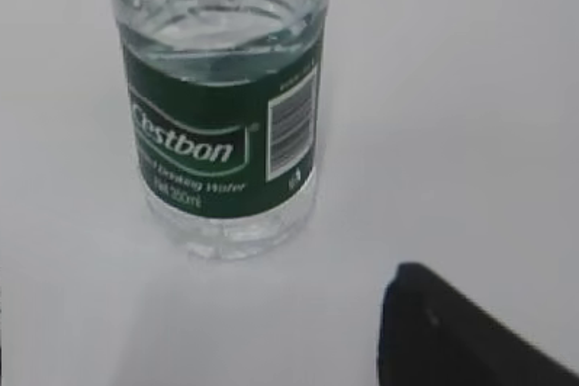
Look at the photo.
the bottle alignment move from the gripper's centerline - Right: 0.2 inches; up: 0.7 inches.
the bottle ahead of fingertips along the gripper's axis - 2.8 inches.
